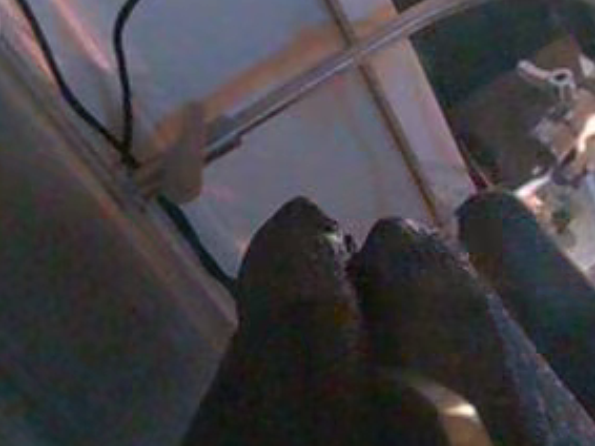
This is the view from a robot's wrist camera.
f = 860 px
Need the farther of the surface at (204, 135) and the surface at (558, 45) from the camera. the surface at (558, 45)
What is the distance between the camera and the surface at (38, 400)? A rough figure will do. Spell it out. fifty-nine centimetres
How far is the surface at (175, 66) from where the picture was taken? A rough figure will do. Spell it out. fifty-nine centimetres
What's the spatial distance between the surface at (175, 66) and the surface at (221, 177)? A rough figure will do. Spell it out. twelve centimetres
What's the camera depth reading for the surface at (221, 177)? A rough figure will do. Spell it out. sixty-eight centimetres
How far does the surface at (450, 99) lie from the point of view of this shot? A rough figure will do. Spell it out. seventy-two centimetres
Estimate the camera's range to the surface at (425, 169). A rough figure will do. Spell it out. seventy-two centimetres
